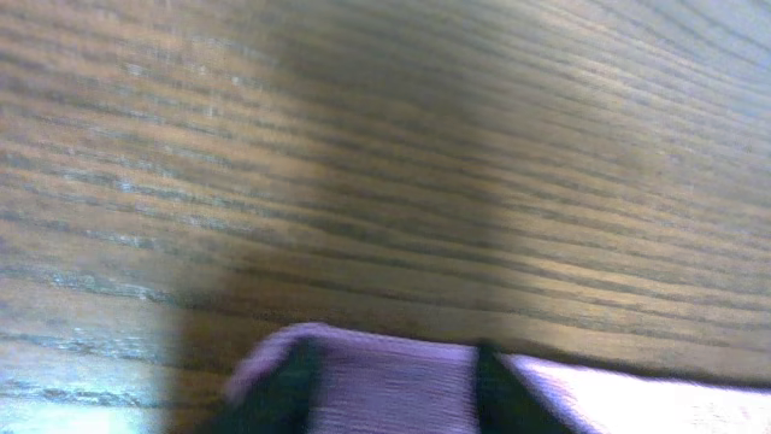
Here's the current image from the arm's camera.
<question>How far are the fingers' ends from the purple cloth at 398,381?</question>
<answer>Around 12mm to the purple cloth at 398,381.</answer>
